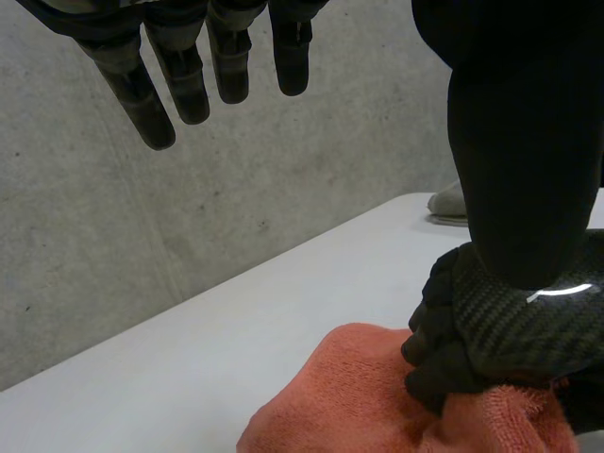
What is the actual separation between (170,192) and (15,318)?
298mm

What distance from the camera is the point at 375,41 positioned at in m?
0.918

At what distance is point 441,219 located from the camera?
0.691 meters

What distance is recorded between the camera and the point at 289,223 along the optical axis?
0.813m

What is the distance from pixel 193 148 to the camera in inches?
26.82

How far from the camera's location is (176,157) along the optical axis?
66.6cm

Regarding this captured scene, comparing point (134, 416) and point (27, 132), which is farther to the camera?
point (27, 132)

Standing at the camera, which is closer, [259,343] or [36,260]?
[259,343]

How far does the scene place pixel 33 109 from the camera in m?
0.541

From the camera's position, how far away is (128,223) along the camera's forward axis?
62.7 centimetres

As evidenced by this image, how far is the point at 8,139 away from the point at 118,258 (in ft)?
0.754

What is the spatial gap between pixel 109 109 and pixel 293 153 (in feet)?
1.184

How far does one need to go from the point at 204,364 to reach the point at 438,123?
3.120ft

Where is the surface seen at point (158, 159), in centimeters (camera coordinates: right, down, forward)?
(-25.4, -12.4, 64.7)

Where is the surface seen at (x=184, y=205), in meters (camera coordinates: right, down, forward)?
(-0.217, -0.045, 0.680)

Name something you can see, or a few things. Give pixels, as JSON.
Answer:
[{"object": "towel", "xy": [349, 397]}]

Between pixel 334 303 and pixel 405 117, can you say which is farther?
pixel 405 117

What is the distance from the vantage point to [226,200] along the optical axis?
2.383ft
